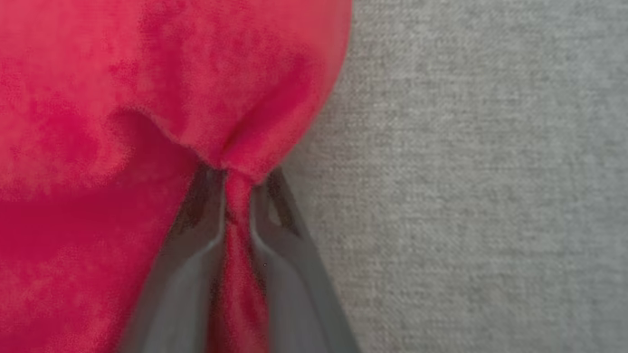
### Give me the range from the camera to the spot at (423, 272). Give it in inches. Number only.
3.8

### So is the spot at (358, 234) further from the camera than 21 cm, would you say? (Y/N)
N

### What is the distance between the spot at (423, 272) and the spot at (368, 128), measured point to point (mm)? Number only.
32

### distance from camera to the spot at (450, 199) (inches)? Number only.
3.9

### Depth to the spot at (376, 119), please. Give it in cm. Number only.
9.9

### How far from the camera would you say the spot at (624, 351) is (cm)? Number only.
9.8

